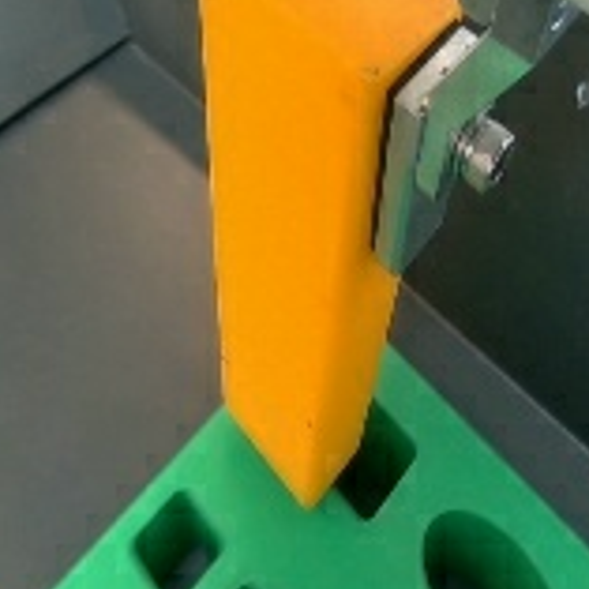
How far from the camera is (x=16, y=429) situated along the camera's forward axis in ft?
0.995

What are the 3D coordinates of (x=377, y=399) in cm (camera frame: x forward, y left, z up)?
(25.7, -3.6, -3.4)

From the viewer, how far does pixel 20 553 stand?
0.899ft

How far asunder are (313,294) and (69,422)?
0.205 m

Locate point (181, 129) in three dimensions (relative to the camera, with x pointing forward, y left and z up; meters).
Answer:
(0.410, 0.079, 0.088)

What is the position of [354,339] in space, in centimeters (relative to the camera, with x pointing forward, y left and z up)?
(16.4, -1.7, -0.9)

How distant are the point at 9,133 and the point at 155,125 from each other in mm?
105

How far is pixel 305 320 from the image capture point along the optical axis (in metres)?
0.158

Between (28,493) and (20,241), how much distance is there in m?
0.130

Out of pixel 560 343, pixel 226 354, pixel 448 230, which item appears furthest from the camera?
pixel 448 230

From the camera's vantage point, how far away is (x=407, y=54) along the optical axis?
110 millimetres

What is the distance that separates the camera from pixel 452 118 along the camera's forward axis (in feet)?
0.357

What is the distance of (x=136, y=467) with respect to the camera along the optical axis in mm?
294

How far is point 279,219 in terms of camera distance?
14.5 cm

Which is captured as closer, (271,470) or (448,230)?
(271,470)

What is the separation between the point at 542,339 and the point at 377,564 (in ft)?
0.444

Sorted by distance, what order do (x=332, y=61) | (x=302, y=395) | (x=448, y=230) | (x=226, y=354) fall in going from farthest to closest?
1. (x=448, y=230)
2. (x=226, y=354)
3. (x=302, y=395)
4. (x=332, y=61)

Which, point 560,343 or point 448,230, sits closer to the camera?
point 560,343

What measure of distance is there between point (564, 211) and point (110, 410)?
238mm

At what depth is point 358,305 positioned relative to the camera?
6.07 inches

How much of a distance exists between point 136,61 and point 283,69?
14.25 inches

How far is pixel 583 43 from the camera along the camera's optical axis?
0.247 m

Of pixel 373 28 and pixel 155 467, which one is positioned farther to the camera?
pixel 155 467
